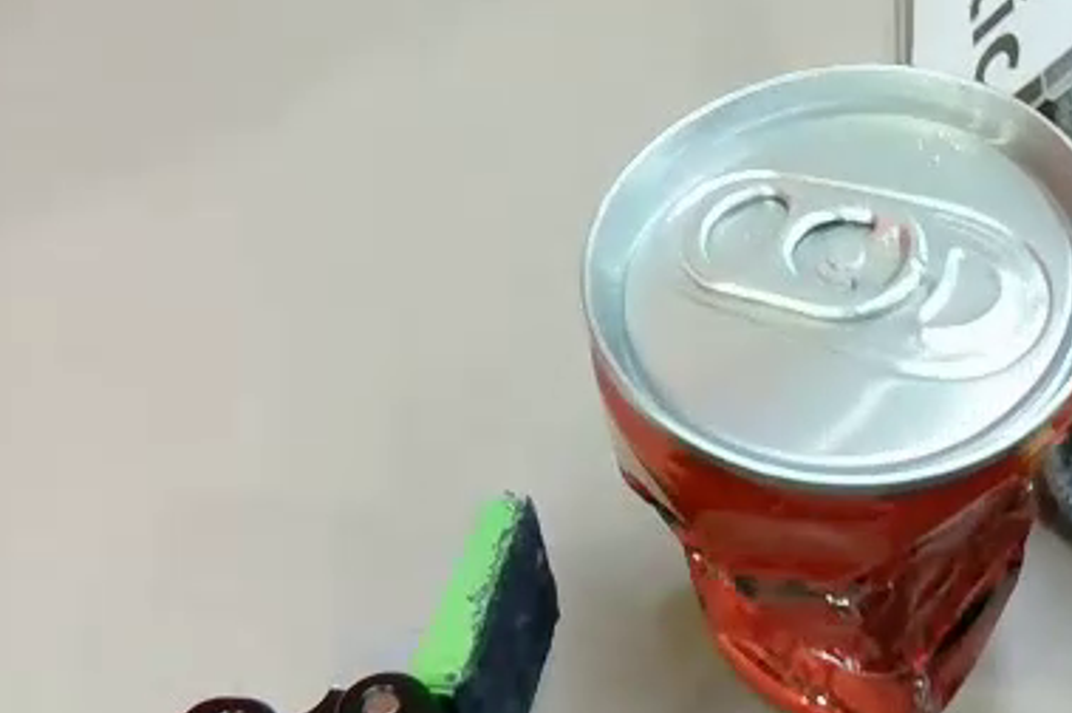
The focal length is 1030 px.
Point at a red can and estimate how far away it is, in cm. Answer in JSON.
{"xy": [849, 391], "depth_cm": 8.7}
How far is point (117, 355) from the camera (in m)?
0.211
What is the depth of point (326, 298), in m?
0.223
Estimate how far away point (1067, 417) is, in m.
0.087
